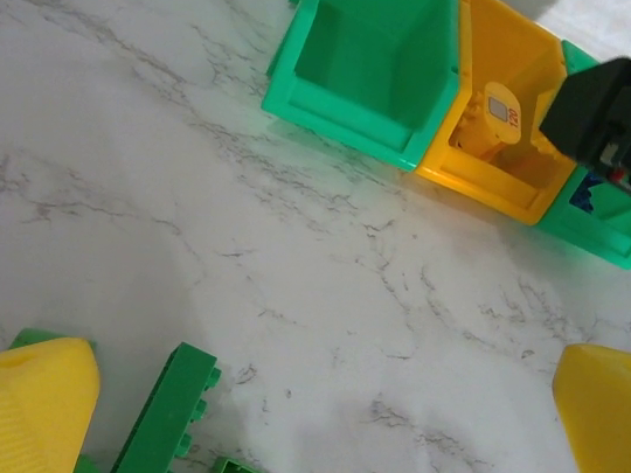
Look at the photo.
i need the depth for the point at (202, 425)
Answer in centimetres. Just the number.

23.8

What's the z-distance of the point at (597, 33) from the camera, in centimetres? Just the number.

57.9

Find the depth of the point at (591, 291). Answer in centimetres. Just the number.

41.9

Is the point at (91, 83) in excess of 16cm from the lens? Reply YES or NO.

YES.

